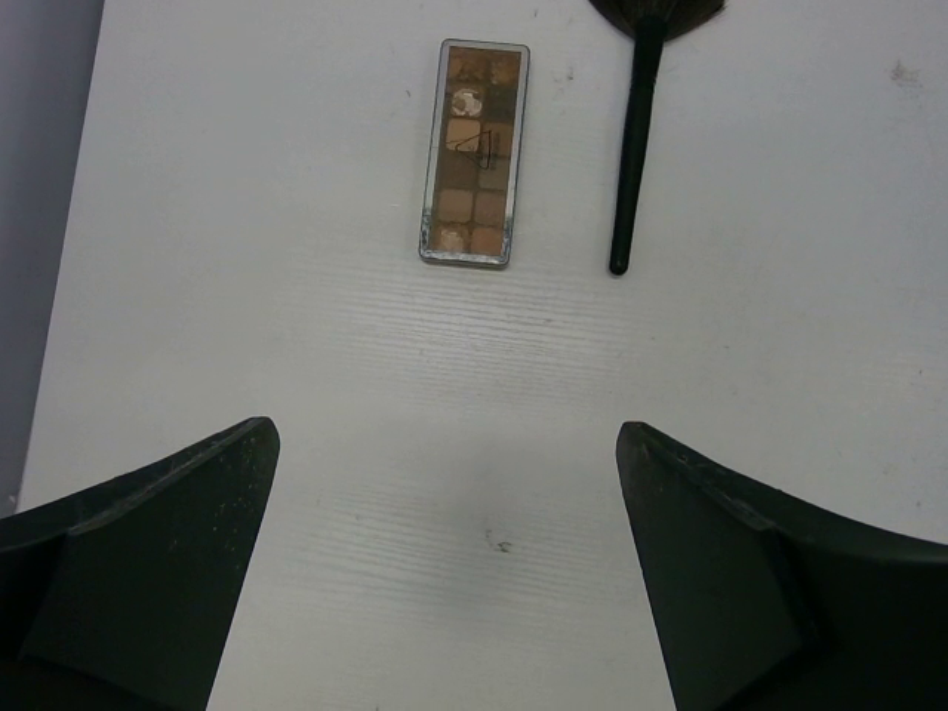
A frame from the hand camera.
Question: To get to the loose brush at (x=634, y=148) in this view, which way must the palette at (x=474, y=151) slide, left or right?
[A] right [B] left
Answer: A

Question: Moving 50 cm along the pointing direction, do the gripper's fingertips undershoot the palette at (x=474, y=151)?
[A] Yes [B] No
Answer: B

